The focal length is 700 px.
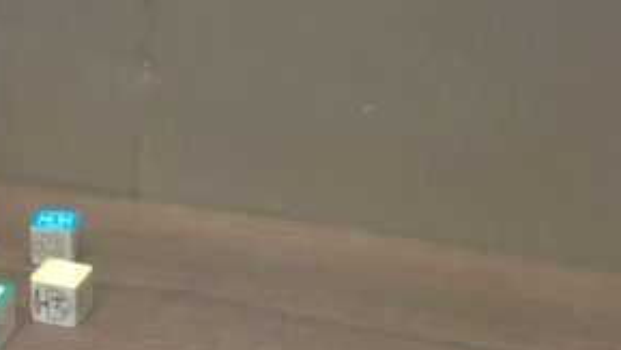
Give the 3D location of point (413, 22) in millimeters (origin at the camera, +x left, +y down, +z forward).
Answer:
(-81, -120, 575)

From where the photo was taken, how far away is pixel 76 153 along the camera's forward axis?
627 millimetres

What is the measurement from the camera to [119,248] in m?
0.54

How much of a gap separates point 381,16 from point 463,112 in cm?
10.6

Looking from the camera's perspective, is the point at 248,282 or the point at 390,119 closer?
the point at 248,282

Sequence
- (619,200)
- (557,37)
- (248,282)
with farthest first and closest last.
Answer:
(619,200), (557,37), (248,282)

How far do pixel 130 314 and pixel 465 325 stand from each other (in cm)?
24.0

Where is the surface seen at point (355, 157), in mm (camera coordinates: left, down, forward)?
(-39, -14, 616)

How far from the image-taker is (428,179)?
620 mm

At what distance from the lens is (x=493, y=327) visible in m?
0.51

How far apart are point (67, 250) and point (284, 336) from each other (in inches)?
6.66

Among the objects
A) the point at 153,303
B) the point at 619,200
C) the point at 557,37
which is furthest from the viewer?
the point at 619,200

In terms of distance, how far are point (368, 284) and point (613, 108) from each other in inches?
9.90

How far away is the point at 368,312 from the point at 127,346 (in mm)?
176

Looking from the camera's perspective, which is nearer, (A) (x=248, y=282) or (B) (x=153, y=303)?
(B) (x=153, y=303)

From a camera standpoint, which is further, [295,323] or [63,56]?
[63,56]

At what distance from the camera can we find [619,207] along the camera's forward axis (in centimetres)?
62.2

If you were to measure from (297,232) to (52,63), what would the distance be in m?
0.26

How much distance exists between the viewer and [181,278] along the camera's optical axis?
1.676 feet

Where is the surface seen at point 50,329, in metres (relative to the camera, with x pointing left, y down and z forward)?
(0.164, 0.097, 0.424)

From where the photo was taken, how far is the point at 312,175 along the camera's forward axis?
0.62 metres

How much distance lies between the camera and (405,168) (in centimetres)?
61.7

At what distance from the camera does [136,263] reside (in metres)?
0.52
